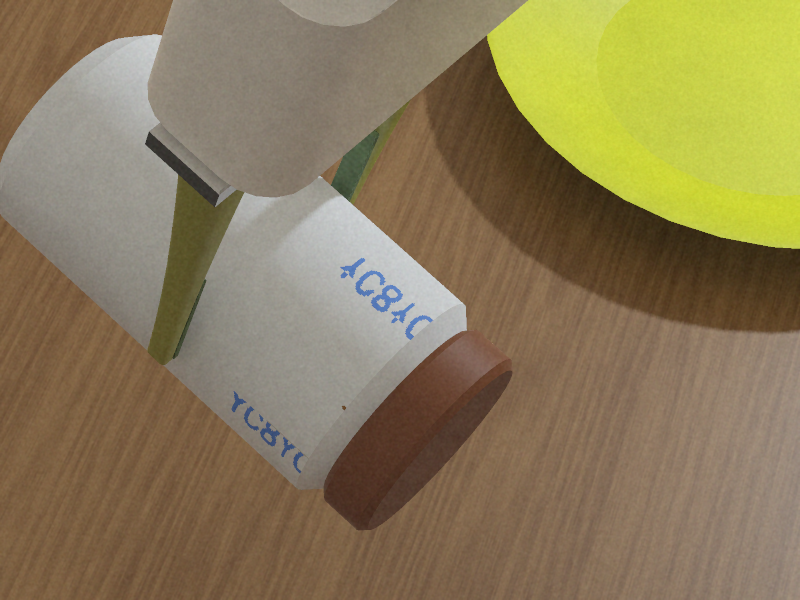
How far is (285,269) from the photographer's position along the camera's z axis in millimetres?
672

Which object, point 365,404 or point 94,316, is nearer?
point 365,404

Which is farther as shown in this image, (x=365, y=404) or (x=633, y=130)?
(x=633, y=130)

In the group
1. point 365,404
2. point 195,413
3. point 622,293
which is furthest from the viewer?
point 622,293

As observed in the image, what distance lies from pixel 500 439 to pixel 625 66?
6.66 inches

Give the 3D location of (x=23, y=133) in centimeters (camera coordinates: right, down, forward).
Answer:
(-9.4, -4.1, 68.9)

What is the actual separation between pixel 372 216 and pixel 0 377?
135 millimetres

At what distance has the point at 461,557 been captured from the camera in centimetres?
79.8

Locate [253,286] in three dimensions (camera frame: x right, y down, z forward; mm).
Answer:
(-36, -3, 672)

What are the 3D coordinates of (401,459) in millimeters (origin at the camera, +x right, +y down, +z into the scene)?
(0, 38, 666)

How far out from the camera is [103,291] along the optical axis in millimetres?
692

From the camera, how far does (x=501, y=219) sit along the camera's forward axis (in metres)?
0.889

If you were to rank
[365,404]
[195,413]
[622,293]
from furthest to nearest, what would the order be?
[622,293] > [195,413] > [365,404]

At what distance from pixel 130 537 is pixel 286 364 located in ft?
0.456

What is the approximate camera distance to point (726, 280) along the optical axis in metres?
0.883

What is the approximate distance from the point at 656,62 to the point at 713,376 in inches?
5.33

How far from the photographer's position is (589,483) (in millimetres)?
822

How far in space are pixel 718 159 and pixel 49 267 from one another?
0.736 ft

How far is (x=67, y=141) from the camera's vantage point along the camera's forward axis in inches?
26.86

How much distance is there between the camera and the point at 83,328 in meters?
0.838

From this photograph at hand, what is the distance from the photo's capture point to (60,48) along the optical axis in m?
0.917

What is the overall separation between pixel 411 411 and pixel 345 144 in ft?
0.332

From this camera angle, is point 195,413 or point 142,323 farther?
point 195,413
